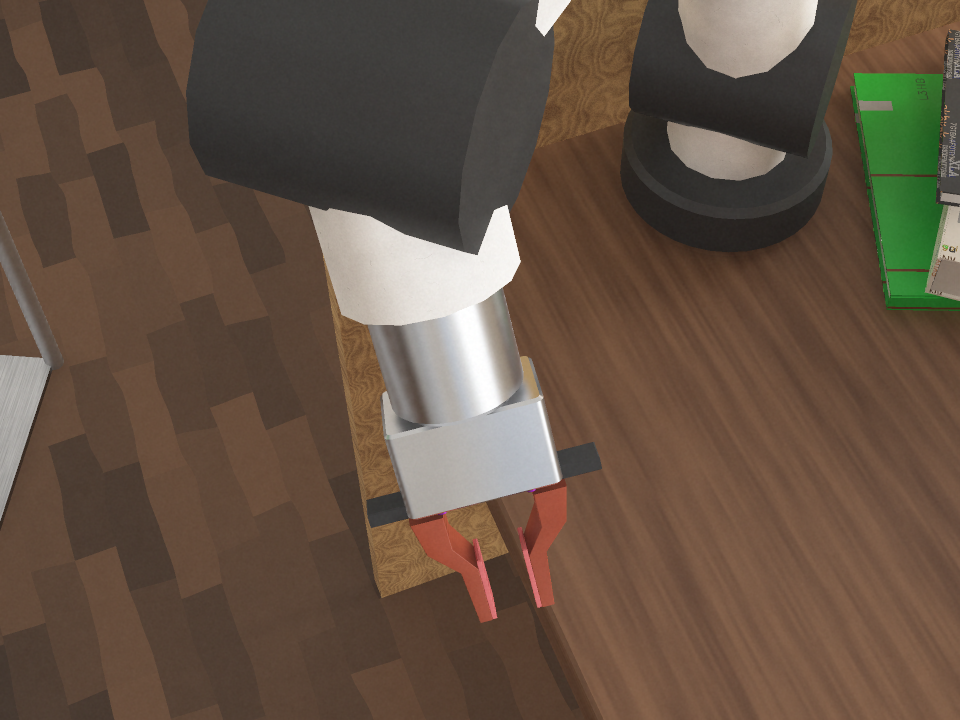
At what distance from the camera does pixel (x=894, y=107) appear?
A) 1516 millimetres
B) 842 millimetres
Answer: B)
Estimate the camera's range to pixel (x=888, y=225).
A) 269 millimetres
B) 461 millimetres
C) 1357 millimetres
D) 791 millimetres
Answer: D)
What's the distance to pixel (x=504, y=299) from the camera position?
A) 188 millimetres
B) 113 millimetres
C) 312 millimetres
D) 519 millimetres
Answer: D)
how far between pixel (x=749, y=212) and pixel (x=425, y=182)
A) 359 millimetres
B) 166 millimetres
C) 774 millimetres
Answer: A)
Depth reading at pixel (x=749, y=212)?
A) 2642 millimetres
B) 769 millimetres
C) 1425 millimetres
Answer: B)
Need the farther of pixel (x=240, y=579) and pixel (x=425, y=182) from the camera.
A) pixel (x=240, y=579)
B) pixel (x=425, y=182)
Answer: A)
